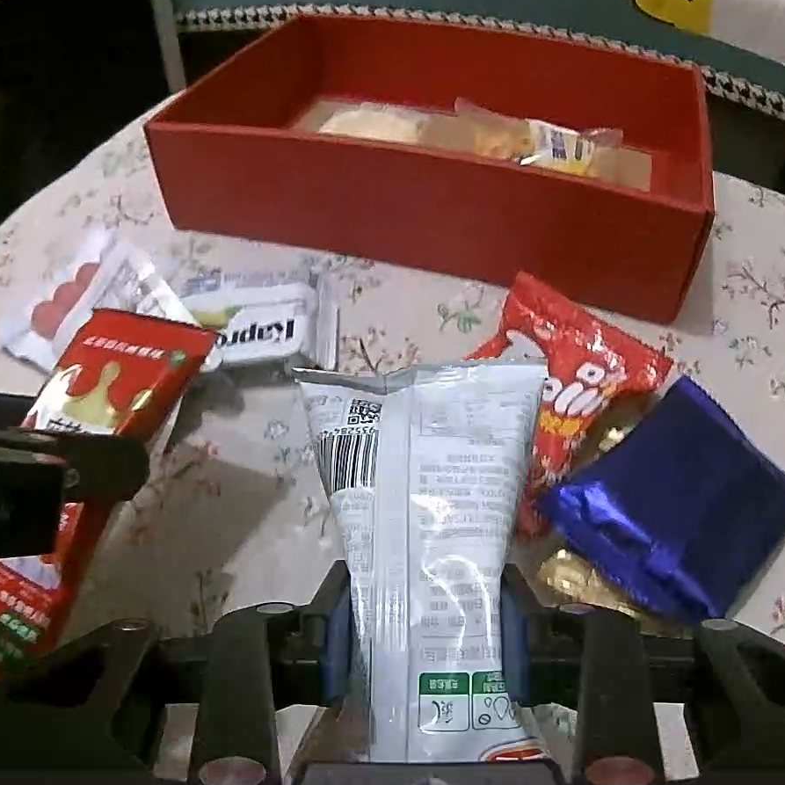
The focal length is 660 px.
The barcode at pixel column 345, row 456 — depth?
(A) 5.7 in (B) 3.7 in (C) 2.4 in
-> A
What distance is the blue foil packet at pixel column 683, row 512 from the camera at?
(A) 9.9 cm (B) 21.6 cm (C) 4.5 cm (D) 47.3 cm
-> B
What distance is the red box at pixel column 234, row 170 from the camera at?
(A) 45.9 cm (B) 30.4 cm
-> B
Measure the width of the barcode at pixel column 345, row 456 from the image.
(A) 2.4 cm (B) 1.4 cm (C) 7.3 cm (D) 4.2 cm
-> B
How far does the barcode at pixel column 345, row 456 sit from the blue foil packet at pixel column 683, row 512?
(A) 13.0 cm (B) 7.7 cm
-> A
